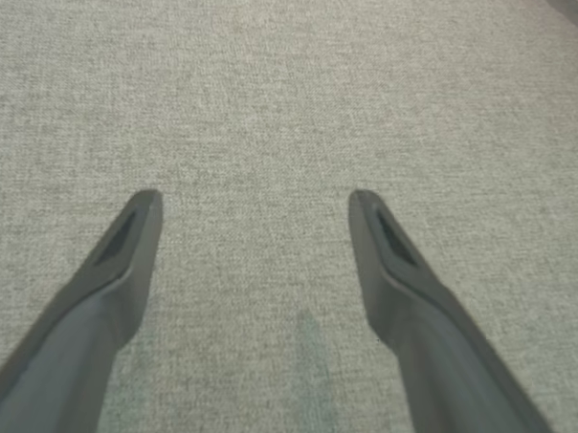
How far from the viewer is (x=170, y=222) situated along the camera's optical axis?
139 mm

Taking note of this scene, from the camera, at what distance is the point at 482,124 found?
194mm

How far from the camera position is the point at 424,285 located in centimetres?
8.5

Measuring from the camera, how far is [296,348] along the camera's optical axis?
13.2 cm

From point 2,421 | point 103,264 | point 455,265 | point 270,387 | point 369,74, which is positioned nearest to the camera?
point 2,421

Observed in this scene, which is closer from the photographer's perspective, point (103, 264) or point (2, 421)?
point (2, 421)

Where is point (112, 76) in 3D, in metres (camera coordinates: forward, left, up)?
(0.161, 0.064, 0.051)

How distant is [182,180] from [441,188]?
0.299 ft

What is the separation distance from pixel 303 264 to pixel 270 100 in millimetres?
66

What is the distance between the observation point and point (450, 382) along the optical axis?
0.238ft

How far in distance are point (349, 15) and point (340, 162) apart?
0.294 feet

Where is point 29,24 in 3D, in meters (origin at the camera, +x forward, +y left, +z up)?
(0.165, 0.100, 0.074)

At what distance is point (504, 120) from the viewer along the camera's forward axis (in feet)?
0.652

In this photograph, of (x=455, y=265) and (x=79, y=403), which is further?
(x=455, y=265)

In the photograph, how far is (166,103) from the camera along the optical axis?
161mm

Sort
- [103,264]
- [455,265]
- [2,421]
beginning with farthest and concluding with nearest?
[455,265] → [103,264] → [2,421]

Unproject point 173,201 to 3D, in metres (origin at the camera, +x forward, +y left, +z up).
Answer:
(0.143, 0.036, 0.005)

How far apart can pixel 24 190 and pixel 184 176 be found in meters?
0.048

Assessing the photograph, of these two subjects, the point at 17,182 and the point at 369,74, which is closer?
the point at 17,182

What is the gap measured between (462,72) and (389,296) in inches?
6.17

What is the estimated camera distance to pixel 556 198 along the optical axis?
0.601ft

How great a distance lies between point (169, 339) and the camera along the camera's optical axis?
124mm

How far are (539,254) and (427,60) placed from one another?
9.4 cm
